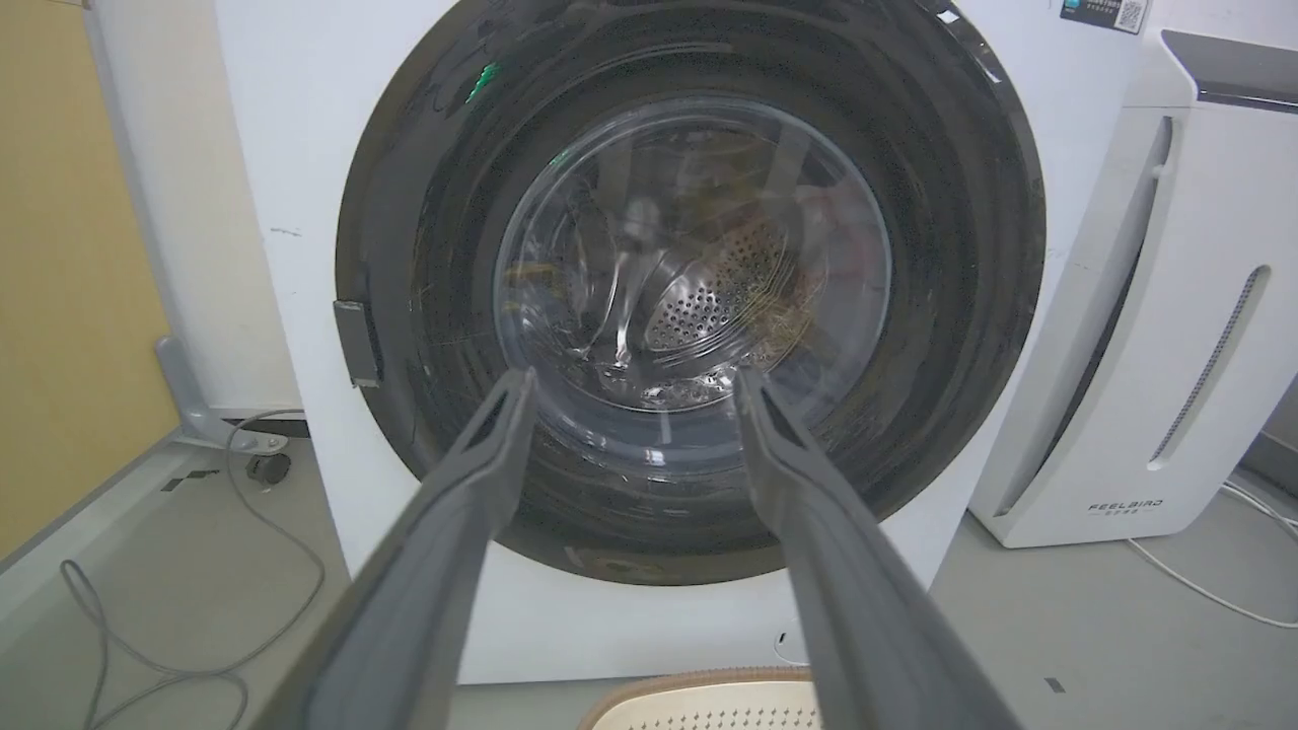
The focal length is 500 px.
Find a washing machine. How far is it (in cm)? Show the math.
Pixel: (633, 196)
Edge pixels: (288, 341), (1031, 341)
Size in pixels = 1031 − 288 = 743 px
Real size ≈ 55.0 cm
Distance from the camera = focal length × real size ÷ size in pixels = 500 × 55.0 ÷ 743 = 37.0 cm
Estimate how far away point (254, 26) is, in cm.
28.2
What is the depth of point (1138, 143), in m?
0.558
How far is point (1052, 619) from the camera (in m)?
0.686
